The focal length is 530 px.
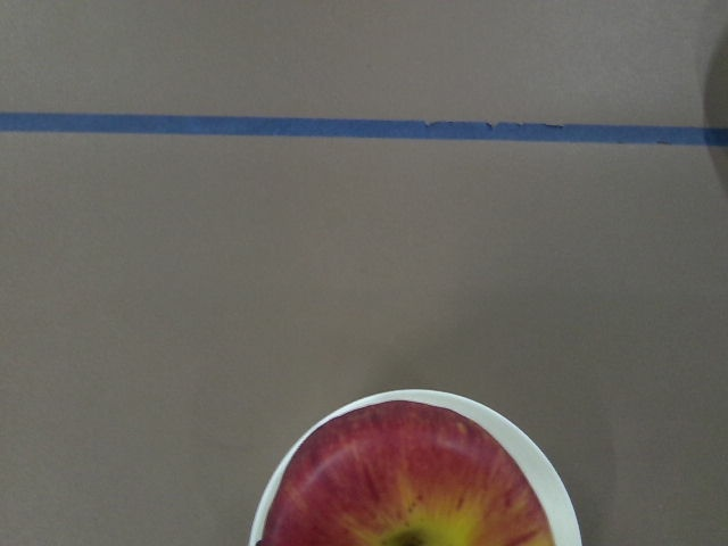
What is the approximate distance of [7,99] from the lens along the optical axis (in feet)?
0.853

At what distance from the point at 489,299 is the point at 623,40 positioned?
0.515 ft

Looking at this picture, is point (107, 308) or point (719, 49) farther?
point (719, 49)

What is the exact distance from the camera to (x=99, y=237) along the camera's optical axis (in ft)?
0.827

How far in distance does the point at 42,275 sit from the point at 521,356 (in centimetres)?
22.9

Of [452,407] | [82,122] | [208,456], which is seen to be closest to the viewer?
[452,407]

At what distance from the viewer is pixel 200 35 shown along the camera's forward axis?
10.57 inches

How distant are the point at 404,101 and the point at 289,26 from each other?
0.071 metres

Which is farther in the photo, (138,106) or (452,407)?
(138,106)

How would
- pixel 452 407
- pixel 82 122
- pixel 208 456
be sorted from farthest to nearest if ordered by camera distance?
1. pixel 82 122
2. pixel 208 456
3. pixel 452 407

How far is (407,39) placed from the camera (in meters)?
0.272

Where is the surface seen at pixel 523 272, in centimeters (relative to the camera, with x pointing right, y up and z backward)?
(7.7, 0.1, -25.5)

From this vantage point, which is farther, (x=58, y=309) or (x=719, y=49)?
(x=719, y=49)

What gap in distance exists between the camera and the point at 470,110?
0.878 feet

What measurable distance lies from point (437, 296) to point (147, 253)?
0.459 ft

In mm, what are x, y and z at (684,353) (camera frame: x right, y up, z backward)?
(153, -37, -251)

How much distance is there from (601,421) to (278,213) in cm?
18.1

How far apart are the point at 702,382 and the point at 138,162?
290 millimetres

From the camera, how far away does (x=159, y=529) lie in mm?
234

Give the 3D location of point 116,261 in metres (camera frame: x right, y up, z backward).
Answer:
(-0.117, 0.007, -0.251)

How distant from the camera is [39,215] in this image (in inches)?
9.94

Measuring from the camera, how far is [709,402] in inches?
9.74

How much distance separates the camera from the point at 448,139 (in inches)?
10.42
